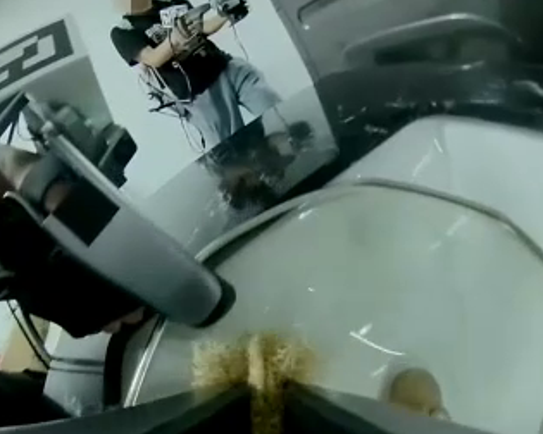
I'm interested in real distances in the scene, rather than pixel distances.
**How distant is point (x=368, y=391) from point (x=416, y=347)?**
48 mm

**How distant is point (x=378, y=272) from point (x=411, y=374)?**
79 mm

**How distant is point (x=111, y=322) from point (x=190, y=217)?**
128 mm

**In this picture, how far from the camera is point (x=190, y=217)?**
235 mm

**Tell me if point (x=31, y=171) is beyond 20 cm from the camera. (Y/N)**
N

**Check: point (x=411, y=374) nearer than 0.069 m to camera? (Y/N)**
N

